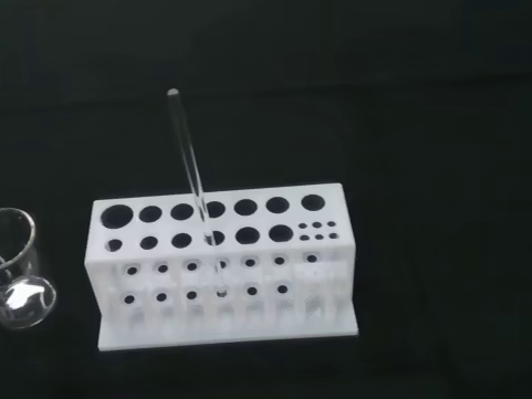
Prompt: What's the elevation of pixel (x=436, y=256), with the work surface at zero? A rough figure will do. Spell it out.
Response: zero centimetres

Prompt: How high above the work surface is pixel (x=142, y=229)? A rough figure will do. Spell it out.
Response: nine centimetres

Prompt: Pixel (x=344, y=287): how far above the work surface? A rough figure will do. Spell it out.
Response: four centimetres

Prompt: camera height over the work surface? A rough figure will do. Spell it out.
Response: fifty-four centimetres

